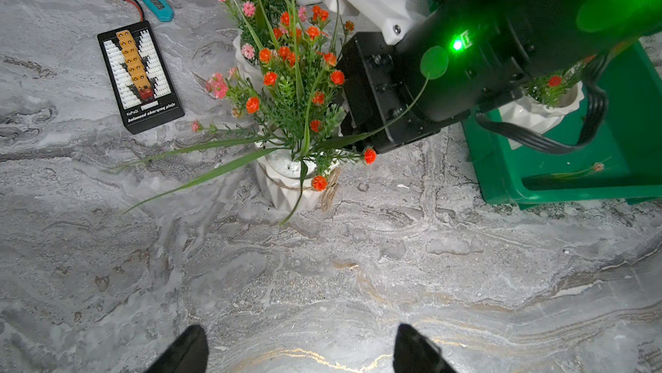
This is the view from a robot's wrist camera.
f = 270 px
am I lined up on the orange-flowered potted gypsophila @ <297, 90> to within 40 millimeters

no

The green storage box @ <586, 190>: nearer than 190 millimeters to the end effector's fingertips?

no

From this vantage point, how far off is the orange-flowered potted gypsophila @ <297, 90> in mm?

180 millimeters

